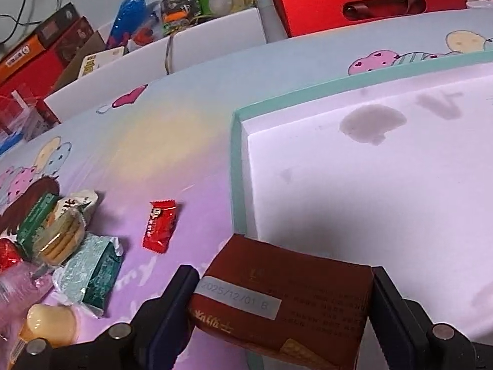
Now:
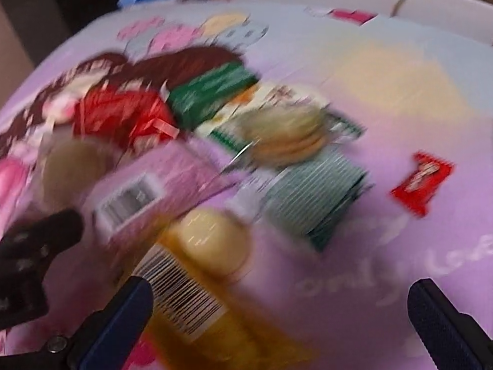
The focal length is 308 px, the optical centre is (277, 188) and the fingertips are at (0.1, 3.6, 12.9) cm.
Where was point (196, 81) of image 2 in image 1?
[28, 217]
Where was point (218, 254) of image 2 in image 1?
[47, 332]
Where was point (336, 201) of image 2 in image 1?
[95, 272]
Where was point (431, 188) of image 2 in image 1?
[162, 227]
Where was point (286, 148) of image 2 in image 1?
[57, 251]
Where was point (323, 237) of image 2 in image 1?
[102, 299]
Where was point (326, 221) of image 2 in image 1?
[94, 288]
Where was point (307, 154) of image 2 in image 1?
[71, 248]
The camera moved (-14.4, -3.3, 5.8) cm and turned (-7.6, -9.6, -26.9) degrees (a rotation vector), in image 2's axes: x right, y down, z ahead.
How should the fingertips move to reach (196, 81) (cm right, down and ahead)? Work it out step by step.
In image 1: (28, 217)
Lens distortion: too large to triangulate
Estimated depth ~ 23.8 cm
Right of the camera ~ -6.7 cm
Down from the camera ~ -8.9 cm
From the fingertips = (right, down, depth) - fingertips = (-6.7, -8.9, 23.8) - (0.1, 3.6, 12.9) = (-6.8, -12.5, 10.9) cm
Between the fingers? no
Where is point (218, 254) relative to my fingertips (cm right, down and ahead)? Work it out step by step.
In image 1: (47, 332)
Lens distortion: too large to triangulate
Estimated depth ~ 15.3 cm
Right of the camera = (x - centre x) * depth / focal length = (218 - 277) * 15.3 / 308 = -2.9 cm
Down from the camera = (y - centre y) * depth / focal length = (254 - 188) * 15.3 / 308 = 3.3 cm
From the fingertips = (right, down, depth) - fingertips = (-2.9, 3.3, 15.3) - (0.1, 3.6, 12.9) = (-3.0, -0.3, 2.4) cm
Between the fingers? no
